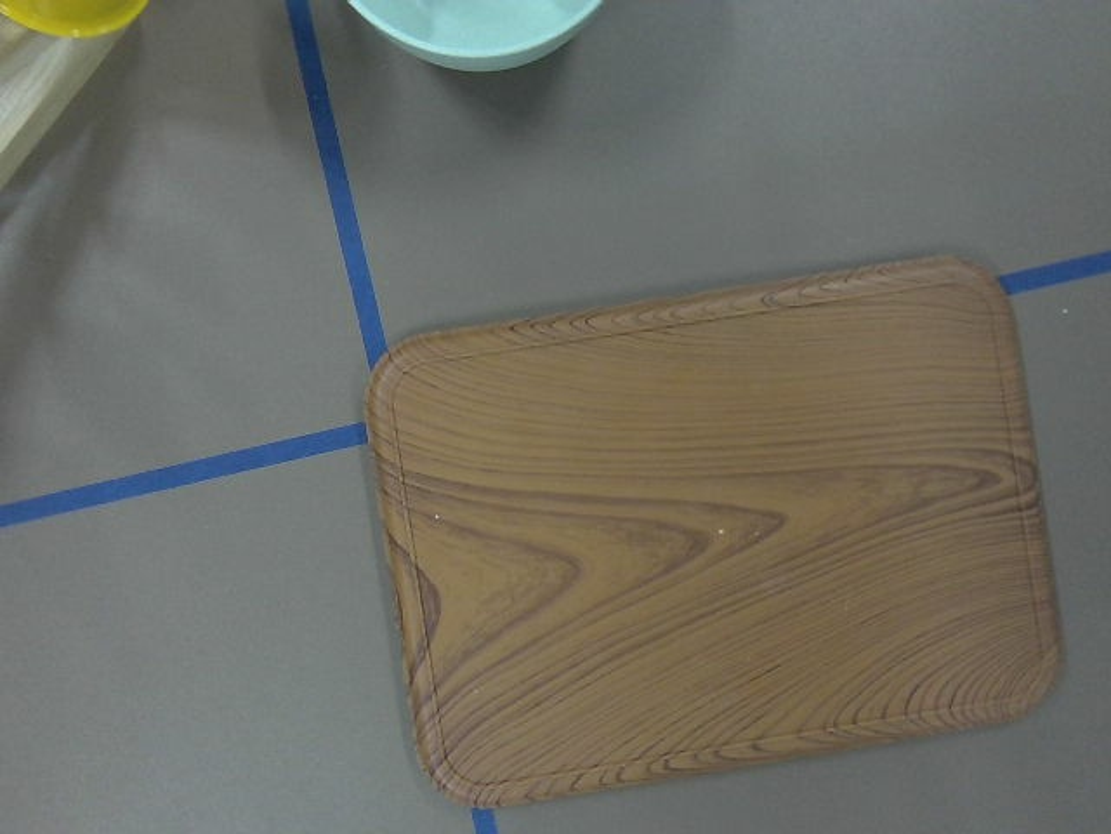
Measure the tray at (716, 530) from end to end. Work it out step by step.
Actual size ≈ 30.5 cm
Edge pixels: (394, 581), (1037, 482)
Size in the image = √((1037 - 394)² + (581 - 482)²) = 651 px
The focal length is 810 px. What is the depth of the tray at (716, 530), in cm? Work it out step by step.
Distance from the camera = focal length · actual size / size in the image = 810 · 30.5 / 651 = 37.9 cm
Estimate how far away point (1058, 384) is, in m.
0.38
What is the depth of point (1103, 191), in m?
0.38
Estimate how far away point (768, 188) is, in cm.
38.1
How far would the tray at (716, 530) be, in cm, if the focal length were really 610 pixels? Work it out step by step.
Distance from the camera = focal length · actual size / size in the image = 610 · 30.5 / 651 = 28.6 cm
